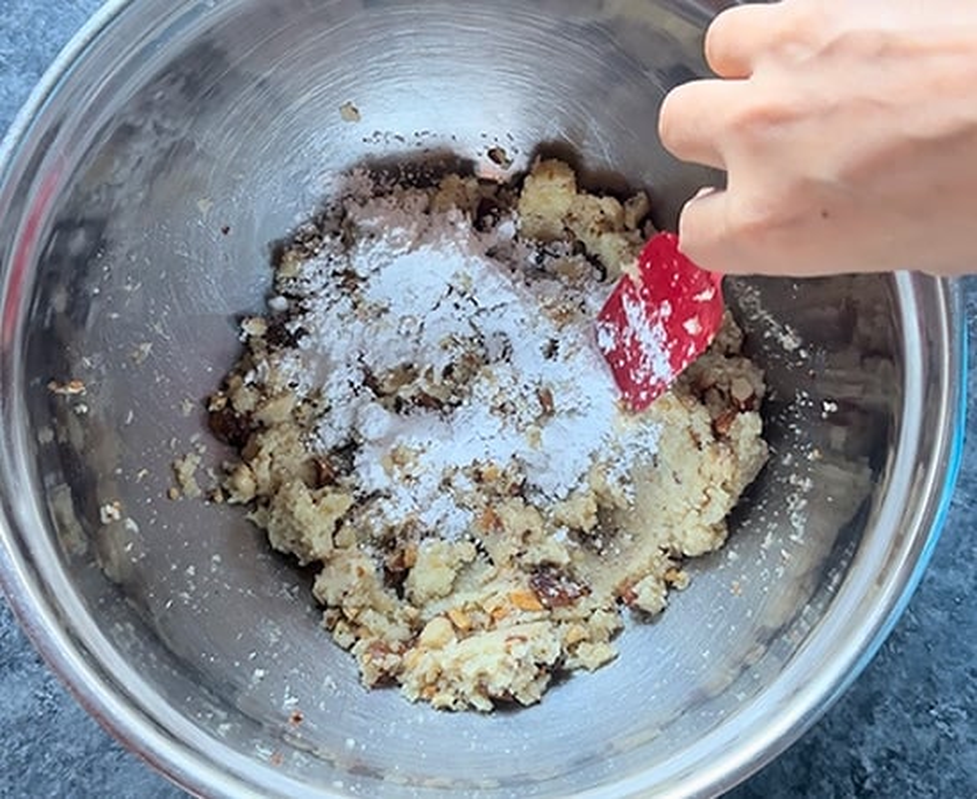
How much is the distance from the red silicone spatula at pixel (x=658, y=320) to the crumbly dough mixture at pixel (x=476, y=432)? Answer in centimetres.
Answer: Roughly 8.6 cm.
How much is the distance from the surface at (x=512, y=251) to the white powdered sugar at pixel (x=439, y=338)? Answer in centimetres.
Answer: Roughly 4.5 cm.
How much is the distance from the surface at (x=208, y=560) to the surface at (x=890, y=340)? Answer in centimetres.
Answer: Roughly 26.0 cm.
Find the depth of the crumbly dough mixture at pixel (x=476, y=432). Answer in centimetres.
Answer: It's roughly 85.7 cm from the lens.
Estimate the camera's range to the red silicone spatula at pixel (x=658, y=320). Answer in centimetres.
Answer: 82.1 cm or so.
